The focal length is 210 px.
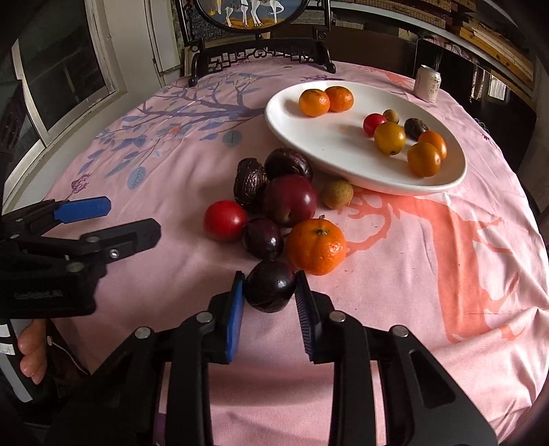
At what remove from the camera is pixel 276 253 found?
13.3cm

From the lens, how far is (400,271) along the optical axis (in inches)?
5.19

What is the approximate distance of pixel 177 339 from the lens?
0.200 ft

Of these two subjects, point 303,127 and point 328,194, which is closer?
point 328,194

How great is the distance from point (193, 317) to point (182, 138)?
0.833ft

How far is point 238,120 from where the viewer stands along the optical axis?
269mm

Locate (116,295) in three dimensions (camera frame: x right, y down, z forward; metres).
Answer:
(-0.124, 0.057, 0.128)

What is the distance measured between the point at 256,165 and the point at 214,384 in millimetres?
153

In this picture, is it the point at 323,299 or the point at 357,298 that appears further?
the point at 357,298

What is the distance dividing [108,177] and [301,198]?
0.883ft

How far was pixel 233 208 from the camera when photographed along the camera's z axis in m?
0.15

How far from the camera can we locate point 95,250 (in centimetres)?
7.0

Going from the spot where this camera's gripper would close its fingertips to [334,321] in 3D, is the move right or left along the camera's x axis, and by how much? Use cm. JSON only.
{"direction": "right", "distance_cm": 2.3}

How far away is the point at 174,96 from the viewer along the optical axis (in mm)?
406

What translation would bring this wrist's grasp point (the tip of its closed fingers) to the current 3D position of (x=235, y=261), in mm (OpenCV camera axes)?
(-27, -10, 17)

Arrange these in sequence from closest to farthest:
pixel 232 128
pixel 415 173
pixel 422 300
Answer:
1. pixel 422 300
2. pixel 415 173
3. pixel 232 128

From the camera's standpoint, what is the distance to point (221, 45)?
0.41 meters

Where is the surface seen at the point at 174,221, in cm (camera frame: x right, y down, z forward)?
(-8.5, -0.2, 17.1)

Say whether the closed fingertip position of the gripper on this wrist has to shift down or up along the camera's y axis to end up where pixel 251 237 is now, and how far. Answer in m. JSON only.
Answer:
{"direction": "up", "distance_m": 0.028}

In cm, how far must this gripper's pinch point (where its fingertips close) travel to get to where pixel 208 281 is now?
4.6

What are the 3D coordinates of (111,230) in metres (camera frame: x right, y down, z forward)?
(-0.084, 0.003, 0.087)

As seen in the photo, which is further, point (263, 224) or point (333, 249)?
point (263, 224)

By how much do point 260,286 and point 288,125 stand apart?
0.634 feet

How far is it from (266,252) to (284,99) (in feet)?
0.72

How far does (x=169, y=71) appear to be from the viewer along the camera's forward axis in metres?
1.08

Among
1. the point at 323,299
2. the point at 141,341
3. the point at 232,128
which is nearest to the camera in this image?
the point at 141,341
